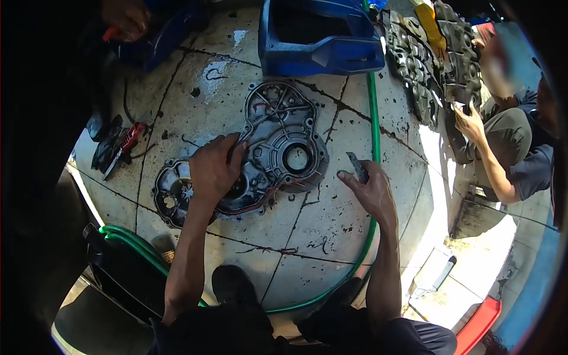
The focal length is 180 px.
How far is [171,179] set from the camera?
1.045 ft

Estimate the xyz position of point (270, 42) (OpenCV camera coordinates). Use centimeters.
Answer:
(-3.0, -25.2, 24.8)

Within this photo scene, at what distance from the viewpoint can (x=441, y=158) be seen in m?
0.51

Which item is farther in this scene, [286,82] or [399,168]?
[399,168]

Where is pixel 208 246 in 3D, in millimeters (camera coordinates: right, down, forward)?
(-191, 149, 393)

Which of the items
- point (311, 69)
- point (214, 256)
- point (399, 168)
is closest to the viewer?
point (311, 69)

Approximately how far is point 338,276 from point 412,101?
586mm

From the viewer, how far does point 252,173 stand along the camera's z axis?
363 mm

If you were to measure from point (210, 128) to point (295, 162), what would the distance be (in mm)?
202

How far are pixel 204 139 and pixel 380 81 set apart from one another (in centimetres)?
48.5

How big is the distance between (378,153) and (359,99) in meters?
0.15

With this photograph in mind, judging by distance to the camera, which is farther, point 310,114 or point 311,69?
point 310,114

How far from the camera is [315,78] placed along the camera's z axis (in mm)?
375

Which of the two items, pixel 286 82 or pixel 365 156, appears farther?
pixel 365 156

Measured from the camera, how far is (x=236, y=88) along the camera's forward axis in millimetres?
344

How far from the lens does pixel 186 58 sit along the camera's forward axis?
11.81 inches

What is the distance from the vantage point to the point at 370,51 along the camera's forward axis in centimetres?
29.2

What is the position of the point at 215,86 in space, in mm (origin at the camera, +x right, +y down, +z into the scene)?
(-158, -214, 333)

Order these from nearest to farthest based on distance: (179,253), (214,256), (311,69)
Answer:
1. (179,253)
2. (311,69)
3. (214,256)

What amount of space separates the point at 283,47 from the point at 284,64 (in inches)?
1.56

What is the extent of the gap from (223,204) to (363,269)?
0.45m

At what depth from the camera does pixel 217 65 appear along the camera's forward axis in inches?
12.59

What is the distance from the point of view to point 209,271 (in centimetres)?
40.3
